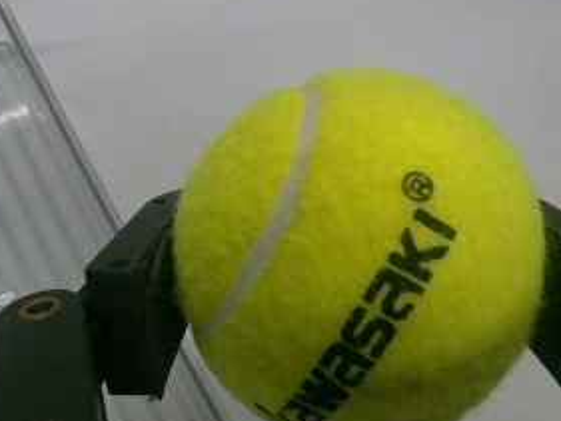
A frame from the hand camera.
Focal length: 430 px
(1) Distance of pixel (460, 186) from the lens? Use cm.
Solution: It's 4.9 cm away.
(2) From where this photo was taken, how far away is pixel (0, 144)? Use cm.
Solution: 20.8 cm or so.
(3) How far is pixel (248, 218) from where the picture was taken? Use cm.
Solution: Pixel (248, 218) sits about 5.2 cm away.
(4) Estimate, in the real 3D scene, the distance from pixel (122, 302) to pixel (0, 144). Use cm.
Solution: Roughly 18.0 cm.
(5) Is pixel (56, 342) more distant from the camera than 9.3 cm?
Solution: No.
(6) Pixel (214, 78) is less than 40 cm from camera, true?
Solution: Yes.
